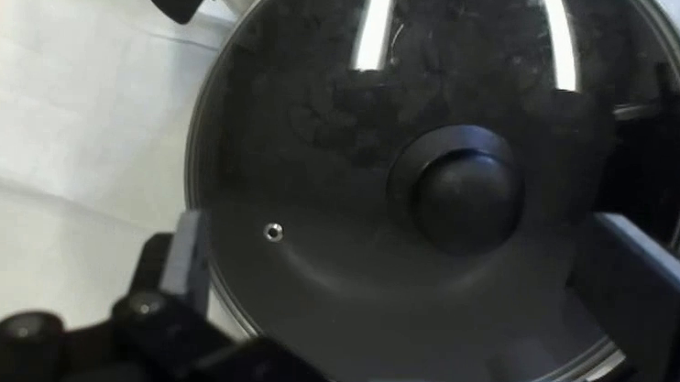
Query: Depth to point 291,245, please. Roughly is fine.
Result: 36cm
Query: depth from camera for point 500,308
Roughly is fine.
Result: 37cm
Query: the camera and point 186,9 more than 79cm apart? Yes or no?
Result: no
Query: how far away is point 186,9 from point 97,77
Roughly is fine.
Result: 12cm
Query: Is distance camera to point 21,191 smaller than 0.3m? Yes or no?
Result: no
